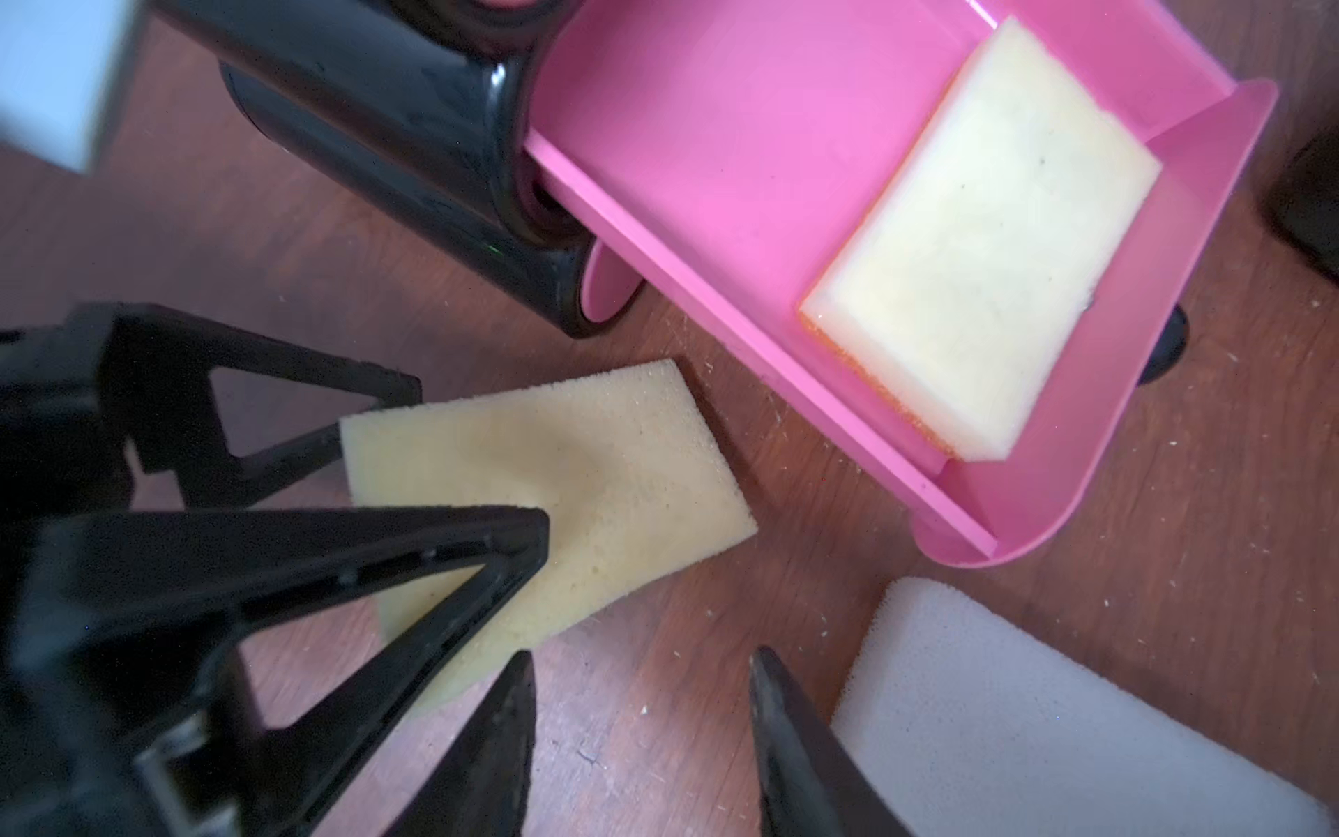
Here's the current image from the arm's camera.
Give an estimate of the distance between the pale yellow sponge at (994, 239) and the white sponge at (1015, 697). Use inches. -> about 5.1 inches
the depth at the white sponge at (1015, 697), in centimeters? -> about 14.0 centimeters
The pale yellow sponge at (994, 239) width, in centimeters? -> about 7.1 centimeters
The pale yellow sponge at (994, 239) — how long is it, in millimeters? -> about 117 millimeters
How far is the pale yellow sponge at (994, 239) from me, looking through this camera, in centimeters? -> about 14.3 centimeters
